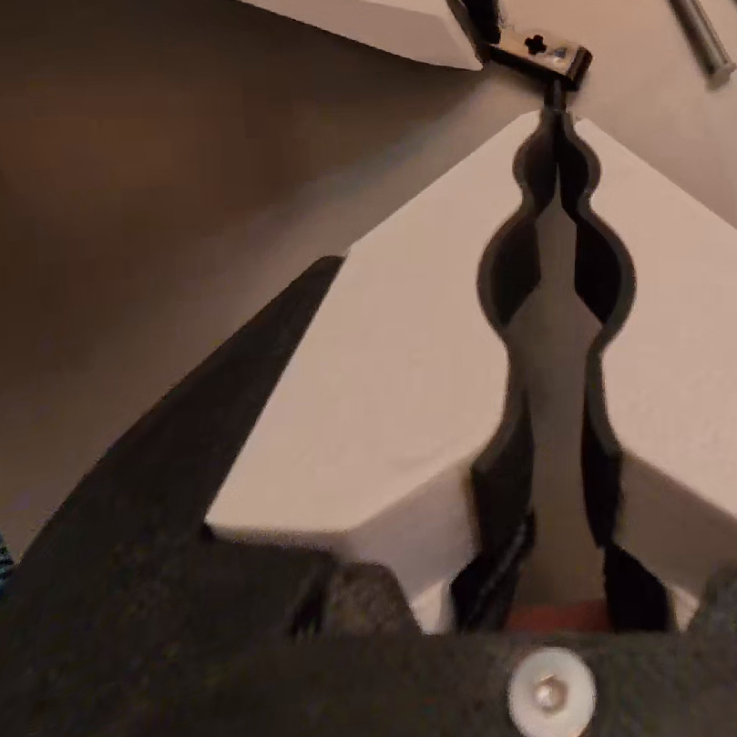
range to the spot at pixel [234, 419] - 82 mm.
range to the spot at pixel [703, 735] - 51 mm.
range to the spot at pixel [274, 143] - 162 mm.
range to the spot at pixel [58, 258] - 171 mm.
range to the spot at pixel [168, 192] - 167 mm.
